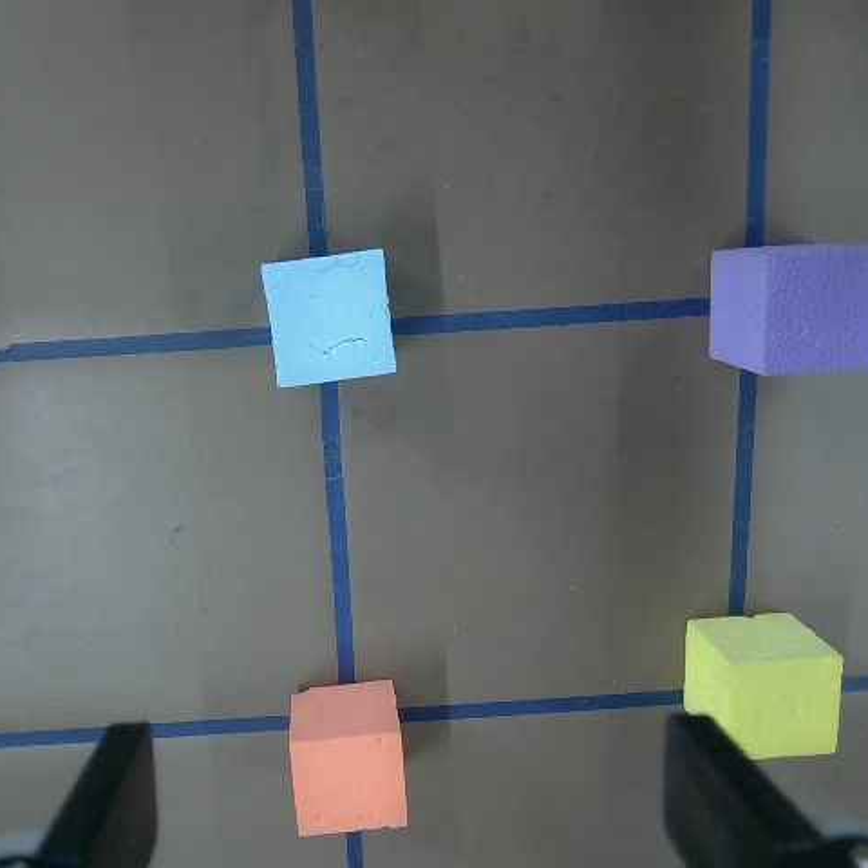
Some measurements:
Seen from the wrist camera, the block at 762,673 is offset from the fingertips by 209 mm right.
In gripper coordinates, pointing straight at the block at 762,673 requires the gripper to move down.
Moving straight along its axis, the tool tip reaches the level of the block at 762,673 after 278 mm.
